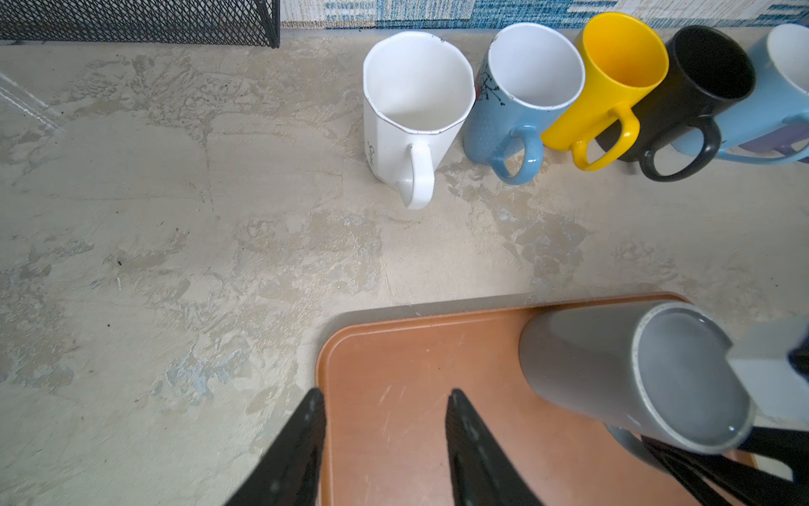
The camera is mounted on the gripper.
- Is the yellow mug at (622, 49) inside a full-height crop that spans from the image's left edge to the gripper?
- No
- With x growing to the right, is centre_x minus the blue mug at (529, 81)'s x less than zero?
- Yes
